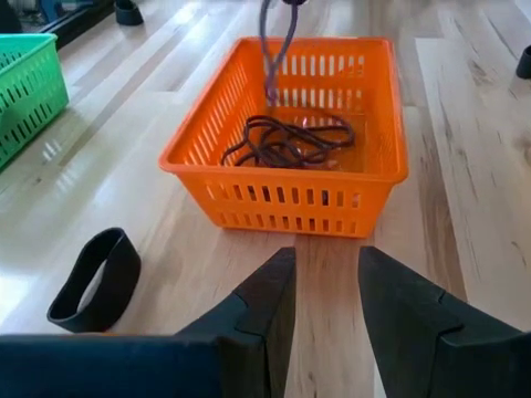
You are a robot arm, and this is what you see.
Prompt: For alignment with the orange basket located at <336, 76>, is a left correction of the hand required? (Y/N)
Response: N.

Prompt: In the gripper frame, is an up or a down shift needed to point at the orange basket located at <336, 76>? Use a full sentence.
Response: In gripper coordinates, the vertical direction toward the orange basket located at <336, 76> is up.

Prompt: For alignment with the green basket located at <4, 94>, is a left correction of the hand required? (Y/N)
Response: Y.

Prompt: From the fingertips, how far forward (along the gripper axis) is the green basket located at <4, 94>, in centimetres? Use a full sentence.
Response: Along the gripper's pointing direction, the green basket located at <4, 94> lies ahead of the fingertips by 16.4 centimetres.

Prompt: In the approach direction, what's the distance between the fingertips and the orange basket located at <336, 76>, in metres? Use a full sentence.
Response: The forward distance from the fingertips along the gripper's axis to the orange basket located at <336, 76> is 0.187 metres.

